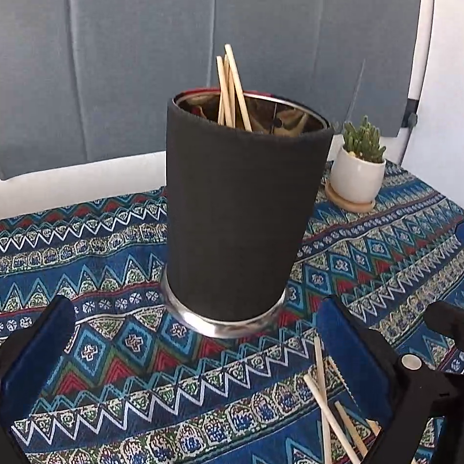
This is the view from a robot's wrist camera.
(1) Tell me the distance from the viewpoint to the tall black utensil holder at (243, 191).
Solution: Around 15.8cm
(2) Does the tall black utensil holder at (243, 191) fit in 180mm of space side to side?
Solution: Yes
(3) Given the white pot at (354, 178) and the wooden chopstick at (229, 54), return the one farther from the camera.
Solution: The white pot
